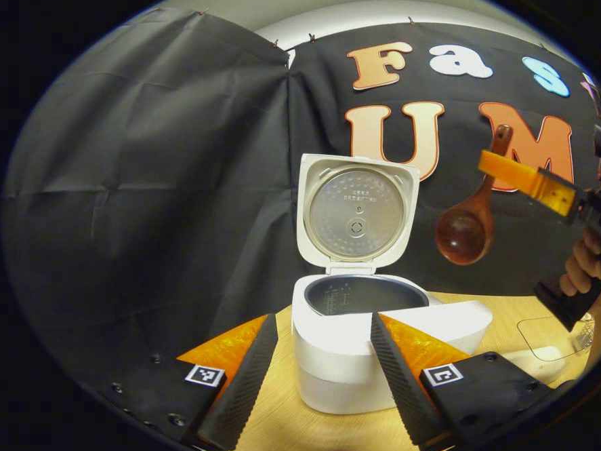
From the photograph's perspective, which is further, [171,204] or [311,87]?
[311,87]

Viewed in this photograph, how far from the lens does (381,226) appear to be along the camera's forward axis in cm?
41.6

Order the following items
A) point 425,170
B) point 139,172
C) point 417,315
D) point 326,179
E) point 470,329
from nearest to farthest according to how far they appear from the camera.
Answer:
point 470,329, point 417,315, point 326,179, point 139,172, point 425,170

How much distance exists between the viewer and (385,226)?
0.416 meters

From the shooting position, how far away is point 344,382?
13.8 cm

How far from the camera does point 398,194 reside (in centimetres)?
39.1

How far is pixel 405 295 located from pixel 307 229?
0.764 feet

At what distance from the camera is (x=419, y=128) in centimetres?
51.2

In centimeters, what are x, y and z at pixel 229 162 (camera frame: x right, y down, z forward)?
(-24.1, -23.7, 67.2)

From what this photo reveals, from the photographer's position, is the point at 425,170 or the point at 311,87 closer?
the point at 425,170

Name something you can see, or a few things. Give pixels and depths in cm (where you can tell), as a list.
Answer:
- dark inner pot [363,293]: 41.5 cm
- wooden table [288,426]
- wooden spoon [468,226]
- clear container [549,338]
- white rice cooker [356,344]: 14.1 cm

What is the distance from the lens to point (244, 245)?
2.350ft

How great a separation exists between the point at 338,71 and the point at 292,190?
609mm

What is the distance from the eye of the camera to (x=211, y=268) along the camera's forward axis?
634 mm

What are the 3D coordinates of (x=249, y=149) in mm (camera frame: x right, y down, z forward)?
(-188, -309, 727)

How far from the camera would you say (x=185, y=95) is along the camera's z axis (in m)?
0.510

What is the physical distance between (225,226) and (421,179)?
2.034 feet

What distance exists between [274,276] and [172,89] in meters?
0.826
